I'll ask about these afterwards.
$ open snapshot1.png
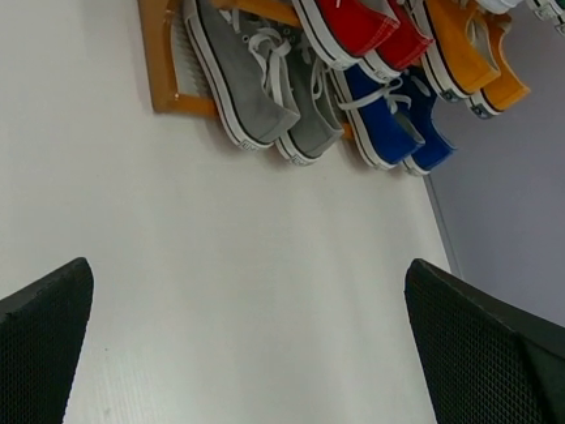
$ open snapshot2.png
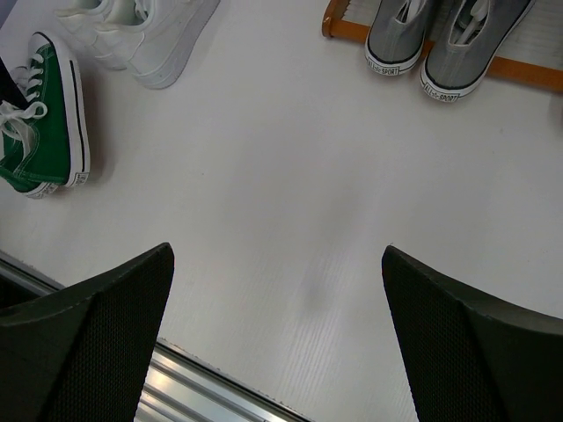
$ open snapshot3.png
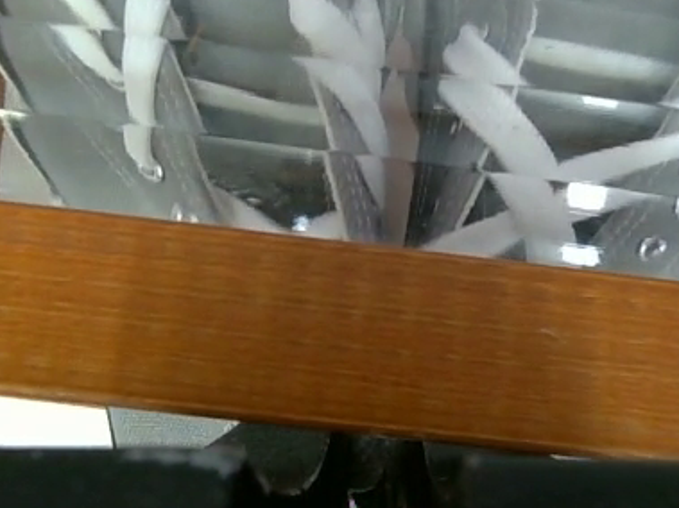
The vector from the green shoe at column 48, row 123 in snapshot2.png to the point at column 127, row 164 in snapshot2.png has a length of 11 cm.
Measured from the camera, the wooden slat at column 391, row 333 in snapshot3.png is 8 cm away.
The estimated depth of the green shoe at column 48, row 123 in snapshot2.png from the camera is 45 cm.
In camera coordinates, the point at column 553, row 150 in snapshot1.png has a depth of 81 cm.
